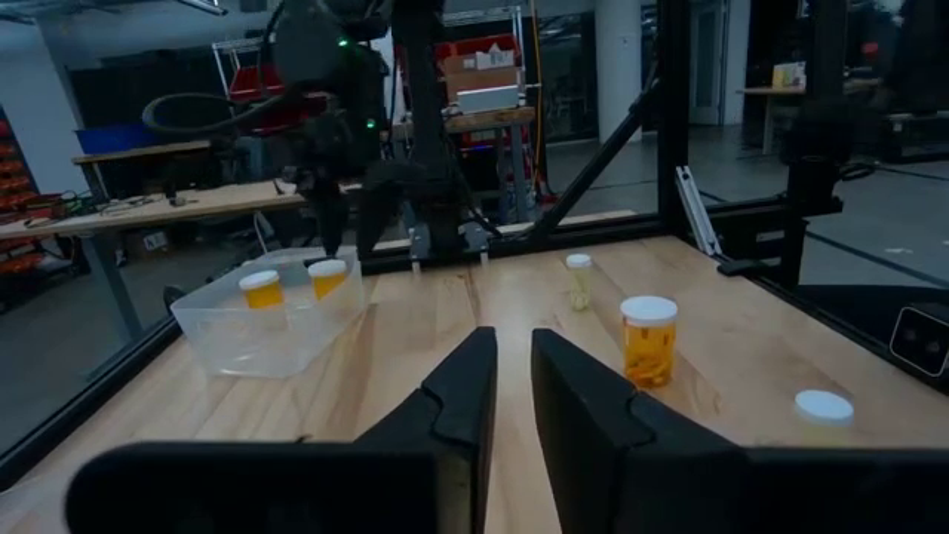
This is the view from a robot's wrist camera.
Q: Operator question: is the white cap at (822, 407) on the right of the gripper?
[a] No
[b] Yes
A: b
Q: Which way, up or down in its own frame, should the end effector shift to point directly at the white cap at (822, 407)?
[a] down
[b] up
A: a
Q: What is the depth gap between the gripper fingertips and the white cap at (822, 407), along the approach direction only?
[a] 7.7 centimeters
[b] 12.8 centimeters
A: b
